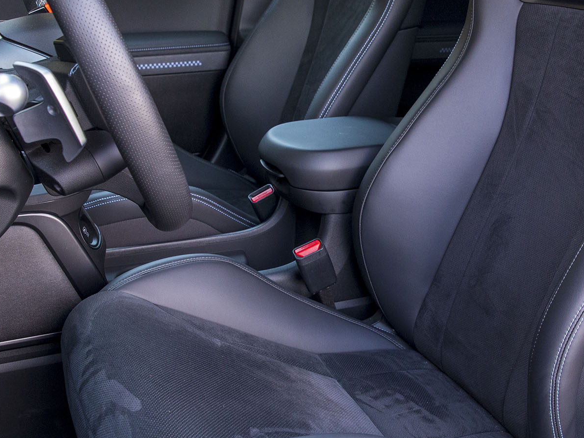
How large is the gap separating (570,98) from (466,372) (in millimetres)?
459

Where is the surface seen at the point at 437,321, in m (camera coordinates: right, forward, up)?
(0.24, 1.43, -0.17)

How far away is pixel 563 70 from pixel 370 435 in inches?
24.6

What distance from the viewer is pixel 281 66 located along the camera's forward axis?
2.33 m

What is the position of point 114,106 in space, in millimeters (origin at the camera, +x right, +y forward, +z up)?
(-199, 994, 128)

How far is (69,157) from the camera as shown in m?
1.06

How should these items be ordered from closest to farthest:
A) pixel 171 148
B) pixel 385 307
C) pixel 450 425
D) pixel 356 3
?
pixel 171 148, pixel 450 425, pixel 385 307, pixel 356 3

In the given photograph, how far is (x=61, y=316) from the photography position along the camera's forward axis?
1505 mm

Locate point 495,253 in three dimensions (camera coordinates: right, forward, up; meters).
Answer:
(0.32, 1.33, -0.05)

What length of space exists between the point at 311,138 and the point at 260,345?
527mm

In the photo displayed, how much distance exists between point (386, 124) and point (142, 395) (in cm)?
90

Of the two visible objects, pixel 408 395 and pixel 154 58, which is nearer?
pixel 408 395

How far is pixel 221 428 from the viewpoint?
1112 millimetres

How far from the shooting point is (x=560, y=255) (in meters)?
1.20

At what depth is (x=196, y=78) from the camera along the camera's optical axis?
257 cm

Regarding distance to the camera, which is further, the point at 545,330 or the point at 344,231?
the point at 344,231

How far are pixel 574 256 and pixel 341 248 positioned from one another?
0.64m

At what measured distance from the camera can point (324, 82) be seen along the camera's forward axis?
6.55ft

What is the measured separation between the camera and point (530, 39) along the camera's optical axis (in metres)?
1.35

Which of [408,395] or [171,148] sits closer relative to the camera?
[171,148]

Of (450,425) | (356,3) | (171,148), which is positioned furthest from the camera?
(356,3)

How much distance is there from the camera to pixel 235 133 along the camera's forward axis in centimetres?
246

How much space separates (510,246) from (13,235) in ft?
2.54
